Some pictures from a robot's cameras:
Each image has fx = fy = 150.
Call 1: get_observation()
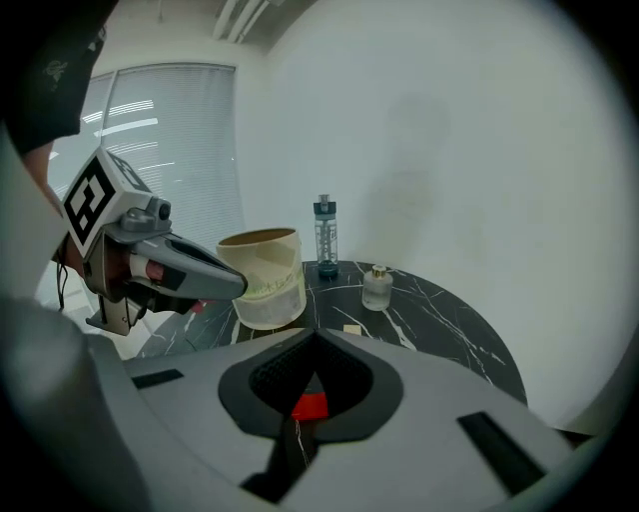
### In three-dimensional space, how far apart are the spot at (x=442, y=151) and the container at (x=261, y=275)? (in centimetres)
Close to 62.8 cm.

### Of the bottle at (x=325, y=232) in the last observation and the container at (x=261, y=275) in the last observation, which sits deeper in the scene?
The bottle is the farther one.

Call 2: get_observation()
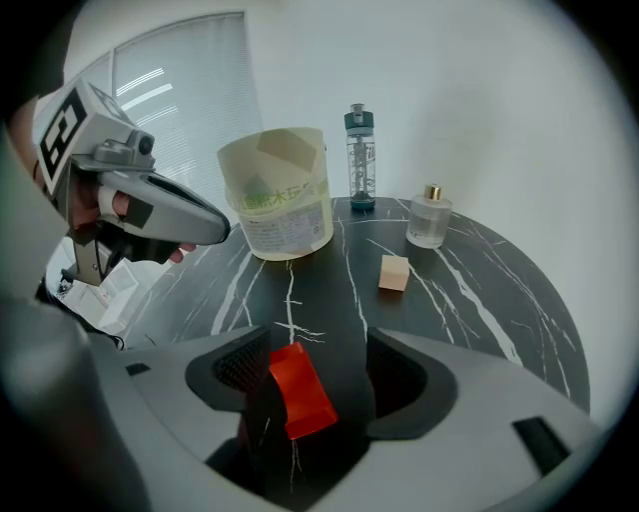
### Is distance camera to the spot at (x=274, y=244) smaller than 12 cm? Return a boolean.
False

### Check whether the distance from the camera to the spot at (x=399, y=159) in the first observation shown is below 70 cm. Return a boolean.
True

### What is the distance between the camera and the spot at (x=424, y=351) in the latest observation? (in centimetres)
Looks like 5.4 cm.

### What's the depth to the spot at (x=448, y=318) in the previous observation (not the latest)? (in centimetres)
Maybe 26.4 cm.

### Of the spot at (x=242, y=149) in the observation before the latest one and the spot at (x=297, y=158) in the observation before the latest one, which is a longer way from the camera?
The spot at (x=242, y=149) in the observation before the latest one is the more distant one.

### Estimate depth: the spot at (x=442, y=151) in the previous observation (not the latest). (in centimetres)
That's 35.1 cm.

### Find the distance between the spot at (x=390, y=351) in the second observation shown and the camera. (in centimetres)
About 6.7 cm.

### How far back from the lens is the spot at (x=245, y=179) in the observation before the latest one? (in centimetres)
Roughly 104.6 cm.

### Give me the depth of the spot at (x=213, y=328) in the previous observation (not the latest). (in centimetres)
Looks like 28.0 cm.

